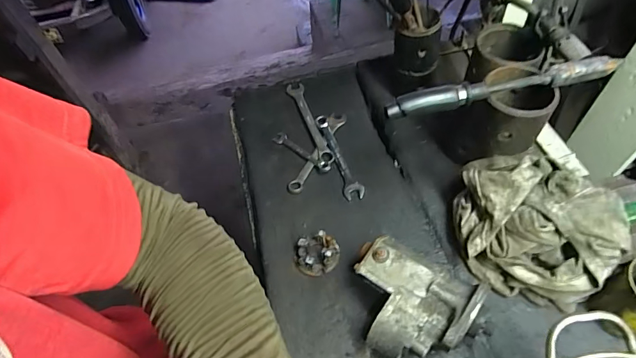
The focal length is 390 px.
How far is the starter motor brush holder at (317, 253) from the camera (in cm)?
61.7
